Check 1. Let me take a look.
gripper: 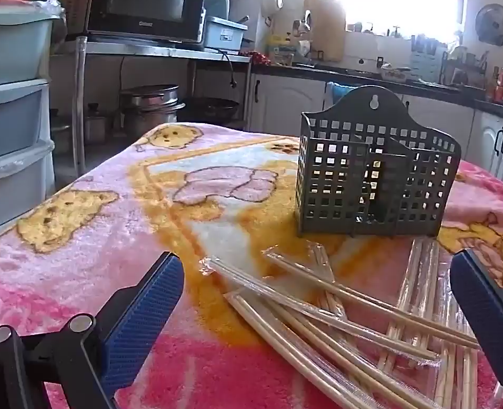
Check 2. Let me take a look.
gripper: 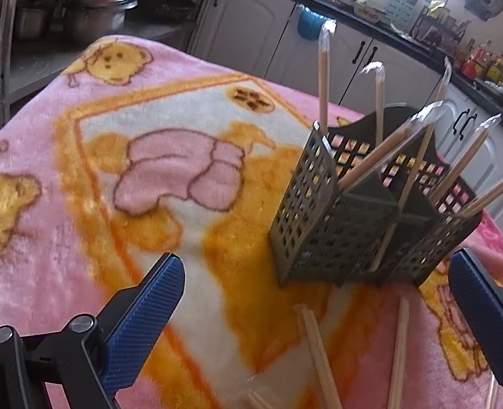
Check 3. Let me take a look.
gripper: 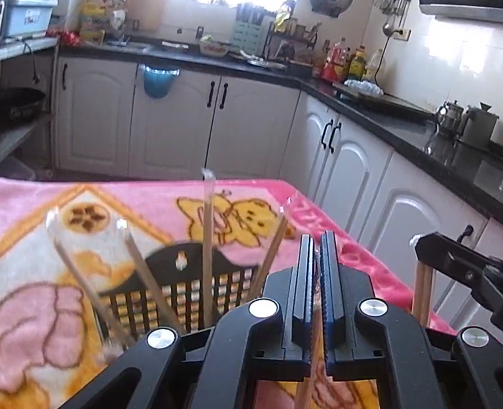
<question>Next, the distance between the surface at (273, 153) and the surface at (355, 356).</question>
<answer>Roughly 66 inches.</answer>
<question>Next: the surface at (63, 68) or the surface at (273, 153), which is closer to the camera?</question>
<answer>The surface at (63, 68).</answer>
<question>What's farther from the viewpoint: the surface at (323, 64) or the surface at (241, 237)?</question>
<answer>The surface at (323, 64).</answer>
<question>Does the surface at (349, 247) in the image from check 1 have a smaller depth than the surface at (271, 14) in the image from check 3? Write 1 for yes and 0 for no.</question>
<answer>1</answer>
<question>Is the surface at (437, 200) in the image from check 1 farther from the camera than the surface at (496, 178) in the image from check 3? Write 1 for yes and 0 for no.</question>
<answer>0</answer>
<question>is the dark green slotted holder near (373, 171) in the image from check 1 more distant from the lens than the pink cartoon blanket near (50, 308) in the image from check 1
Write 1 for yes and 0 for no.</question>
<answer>1</answer>
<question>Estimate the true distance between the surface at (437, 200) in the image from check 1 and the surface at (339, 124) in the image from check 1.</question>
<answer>Roughly 6 inches.</answer>
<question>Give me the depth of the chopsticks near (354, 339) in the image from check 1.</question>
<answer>Roughly 8 inches.</answer>
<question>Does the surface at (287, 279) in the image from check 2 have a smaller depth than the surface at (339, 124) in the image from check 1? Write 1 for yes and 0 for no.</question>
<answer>1</answer>
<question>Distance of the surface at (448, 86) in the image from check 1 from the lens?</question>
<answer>Roughly 62 inches.</answer>
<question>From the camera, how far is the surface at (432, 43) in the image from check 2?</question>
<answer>Roughly 59 inches.</answer>
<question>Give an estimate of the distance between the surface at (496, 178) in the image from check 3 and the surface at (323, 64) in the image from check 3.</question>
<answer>Roughly 58 inches.</answer>
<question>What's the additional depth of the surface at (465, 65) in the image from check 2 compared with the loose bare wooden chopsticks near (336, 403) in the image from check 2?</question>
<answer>Roughly 49 inches.</answer>
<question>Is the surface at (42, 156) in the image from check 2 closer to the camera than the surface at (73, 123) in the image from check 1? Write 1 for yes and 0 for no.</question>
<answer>1</answer>
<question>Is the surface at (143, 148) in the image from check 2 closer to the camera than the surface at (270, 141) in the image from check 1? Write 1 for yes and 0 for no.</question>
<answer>1</answer>
